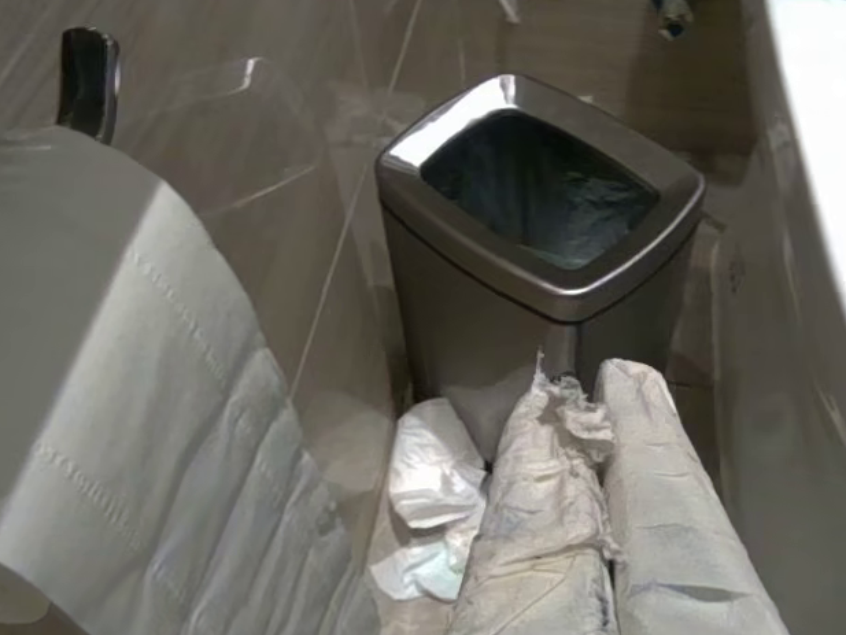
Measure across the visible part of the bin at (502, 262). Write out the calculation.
Physical span ≈ 27.1 cm
Endpoints: (402, 316), (687, 163)
Apparent span = √((687 − 402)² + (316 − 163)²) = 323 px
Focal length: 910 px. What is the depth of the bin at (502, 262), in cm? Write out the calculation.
Depth = focal length × physical span ÷ apparent span = 910 × 27.1 ÷ 323 = 76.3 cm
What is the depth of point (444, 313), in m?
0.759
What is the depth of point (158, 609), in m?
0.246
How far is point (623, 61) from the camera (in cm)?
109.8
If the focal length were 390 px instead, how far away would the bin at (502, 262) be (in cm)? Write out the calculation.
Depth = focal length × physical span ÷ apparent span = 390 × 27.1 ÷ 323 = 32.7 cm
